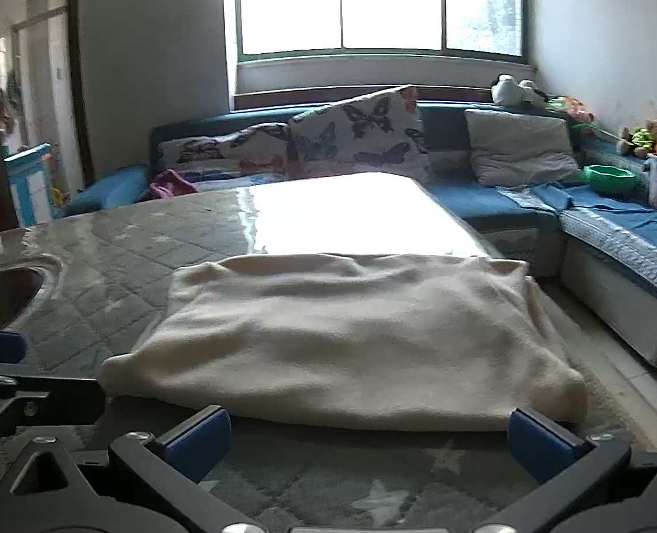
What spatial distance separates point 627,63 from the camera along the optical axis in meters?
1.741

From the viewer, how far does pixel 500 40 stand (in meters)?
2.665

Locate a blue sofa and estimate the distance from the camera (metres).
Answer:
(630, 247), 1.188 metres

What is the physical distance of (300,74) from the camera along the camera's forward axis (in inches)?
99.99

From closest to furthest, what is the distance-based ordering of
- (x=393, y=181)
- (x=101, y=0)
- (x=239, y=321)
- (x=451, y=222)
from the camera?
(x=239, y=321) < (x=451, y=222) < (x=393, y=181) < (x=101, y=0)

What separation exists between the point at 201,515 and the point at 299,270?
27.1 centimetres

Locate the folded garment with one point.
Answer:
(346, 334)

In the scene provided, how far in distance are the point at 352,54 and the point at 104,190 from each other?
181.7 centimetres

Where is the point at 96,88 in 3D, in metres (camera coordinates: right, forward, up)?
(-1.202, 1.839, 0.935)

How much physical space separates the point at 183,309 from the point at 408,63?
274.5 cm

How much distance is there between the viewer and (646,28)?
151.4 centimetres

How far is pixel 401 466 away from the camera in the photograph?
0.186m

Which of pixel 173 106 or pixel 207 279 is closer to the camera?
pixel 207 279

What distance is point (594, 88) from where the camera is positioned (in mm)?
2068

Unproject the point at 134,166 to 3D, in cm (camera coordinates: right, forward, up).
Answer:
(-91.0, 182.0, 47.9)

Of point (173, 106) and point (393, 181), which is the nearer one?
point (393, 181)

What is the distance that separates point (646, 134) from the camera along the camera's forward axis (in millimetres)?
1626

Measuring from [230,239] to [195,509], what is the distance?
437 mm

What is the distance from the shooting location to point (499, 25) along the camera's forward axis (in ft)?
8.577
